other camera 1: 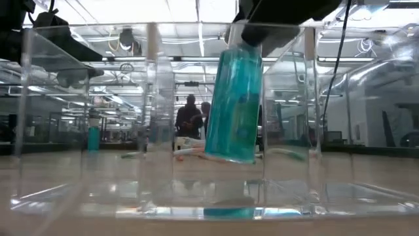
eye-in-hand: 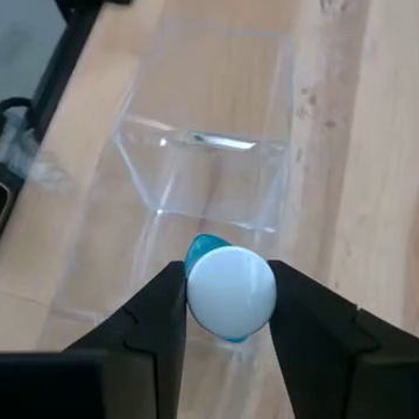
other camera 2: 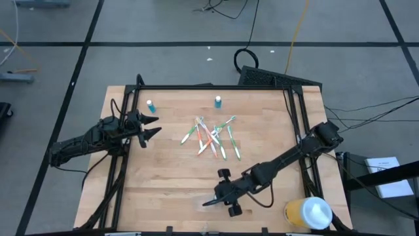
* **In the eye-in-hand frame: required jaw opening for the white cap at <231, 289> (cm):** 2.2
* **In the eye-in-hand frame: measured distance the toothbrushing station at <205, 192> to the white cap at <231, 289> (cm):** 12.7
